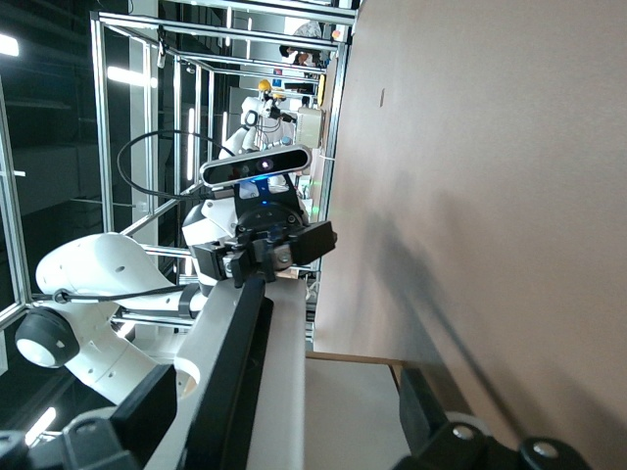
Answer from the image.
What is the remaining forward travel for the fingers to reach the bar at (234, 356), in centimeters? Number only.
4.0
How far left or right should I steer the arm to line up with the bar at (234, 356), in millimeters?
33 left
